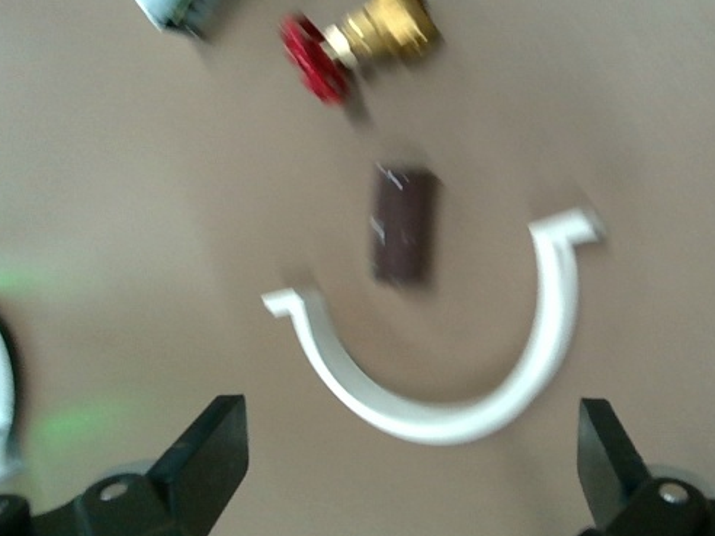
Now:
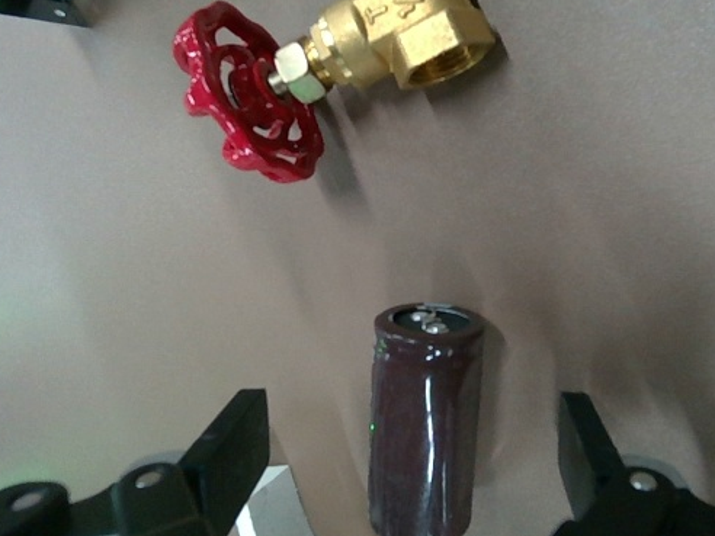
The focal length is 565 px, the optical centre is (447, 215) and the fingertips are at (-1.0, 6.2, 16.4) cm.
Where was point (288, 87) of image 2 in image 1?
[336, 54]
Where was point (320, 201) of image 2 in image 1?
[347, 124]
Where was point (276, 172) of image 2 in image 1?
[329, 94]
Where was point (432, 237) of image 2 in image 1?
[406, 136]
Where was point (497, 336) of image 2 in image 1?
[439, 180]
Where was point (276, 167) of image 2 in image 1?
[329, 91]
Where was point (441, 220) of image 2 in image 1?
[411, 127]
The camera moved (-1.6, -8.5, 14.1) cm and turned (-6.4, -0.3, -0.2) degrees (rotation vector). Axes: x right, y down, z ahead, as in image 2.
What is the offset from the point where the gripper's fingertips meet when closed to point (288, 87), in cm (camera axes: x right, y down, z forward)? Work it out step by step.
Same point in image 1: (336, 54)
Lens distortion: small
With the camera's turn undone = (336, 54) rotated by (6.4, 0.3, 0.2) degrees = (335, -17)
Disparity in y = -17 − 87 = -104 px
Pixels from centre = -17 − 215 = -232 px
Depth = (focal length × move down − pixels from centre × move ahead) / disparity = (565 × (-8.5) − (-232) × 14.1) / (-104) = (-4802.5 − (-3271.2)) / (-104) = -1531.3 / (-104) = 14.7 cm
Right of the camera = (x − centre x) × depth / focal length = (288 − 447) × 14.7 / 565 = -4.1 cm
Down from the camera = (y − centre y) × depth / focal length = (87 − 215) × 14.7 / 565 = -3.3 cm
Offset = (right, down, depth) − fingertips = (-4.1, -3.3, 14.7) − (-1.0, 6.2, 16.4) = (-3.1, -9.5, -1.7) cm
Between the fingers? no
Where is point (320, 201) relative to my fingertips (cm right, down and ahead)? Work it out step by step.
Same point in image 1: (347, 124)
Lens distortion: small
With the camera's turn undone = (347, 124) rotated by (6.4, 0.3, 0.2) degrees = (348, 58)
Disparity in y = 58 − 201 = -143 px
Pixels from centre = 58 − 215 = -157 px
Depth = (focal length × move down − pixels from centre × move ahead) / disparity = (565 × (-8.5) − (-157) × 14.1) / (-143) = (-4802.5 − (-2213.7)) / (-143) = -2588.8 / (-143) = 18.1 cm
Right of the camera = (x − centre x) × depth / focal length = (320 − 447) × 18.1 / 565 = -4.1 cm
Down from the camera = (y − centre y) × depth / focal length = (201 − 215) × 18.1 / 565 = -0.4 cm
Offset = (right, down, depth) − fingertips = (-4.1, -0.4, 18.1) − (-1.0, 6.2, 16.4) = (-3.1, -6.6, 1.7) cm
Between the fingers? no
